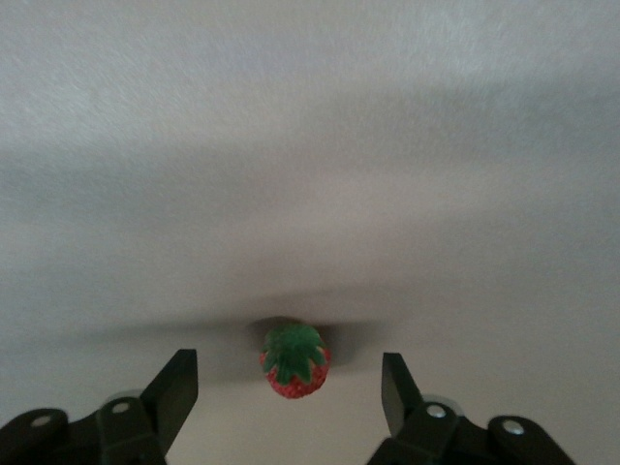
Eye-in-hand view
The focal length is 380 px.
Operator: gripper-frame offset to the red strawberry?
Robot: 0.1 inches to the right, 0.5 inches up and 0.3 inches back
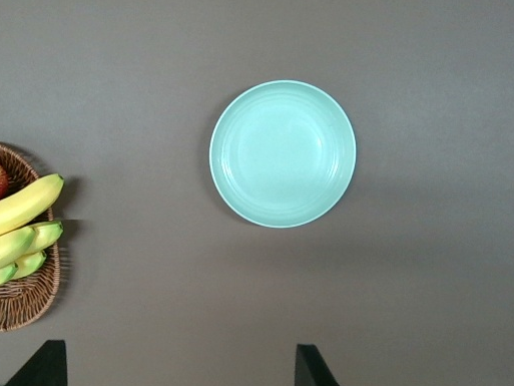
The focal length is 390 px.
Operator: gripper-frame offset to the pale mint-green glossy plate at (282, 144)?
A: 4.5 inches to the left, 5.2 inches down and 15.5 inches forward B: 4.5 inches to the left, 5.2 inches up and 15.5 inches forward C: 4.5 inches to the right, 5.2 inches down and 15.5 inches forward D: 4.5 inches to the right, 5.2 inches up and 15.5 inches forward
Robot: D
